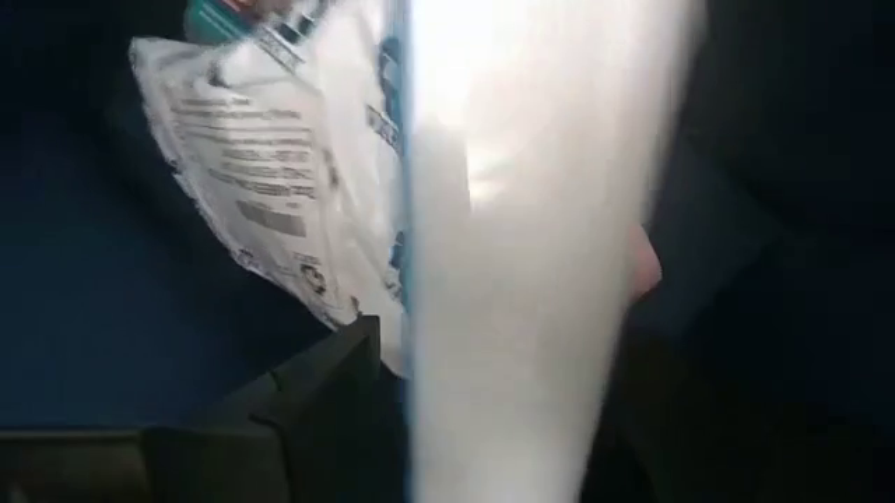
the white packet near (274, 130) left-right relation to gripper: left
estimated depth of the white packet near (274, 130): 5.5 inches
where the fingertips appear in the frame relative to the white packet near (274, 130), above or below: below
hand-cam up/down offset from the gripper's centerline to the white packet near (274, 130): up: 1.7 inches
